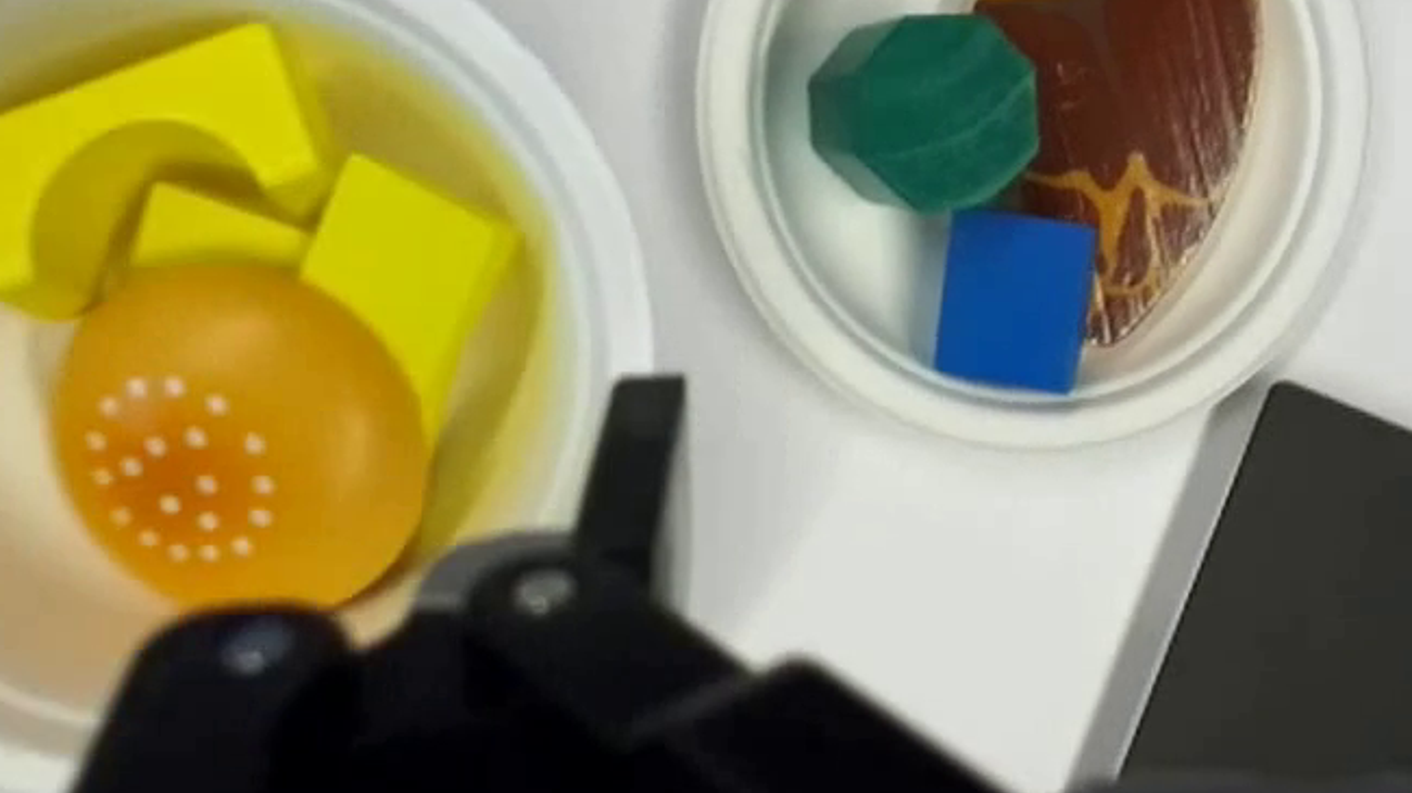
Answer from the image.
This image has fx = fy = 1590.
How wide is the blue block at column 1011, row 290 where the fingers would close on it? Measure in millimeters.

32 millimeters

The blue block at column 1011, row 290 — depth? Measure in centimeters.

34.0 centimeters

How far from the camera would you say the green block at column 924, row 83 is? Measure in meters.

0.308 meters

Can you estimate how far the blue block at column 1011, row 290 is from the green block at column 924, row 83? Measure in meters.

0.055 meters

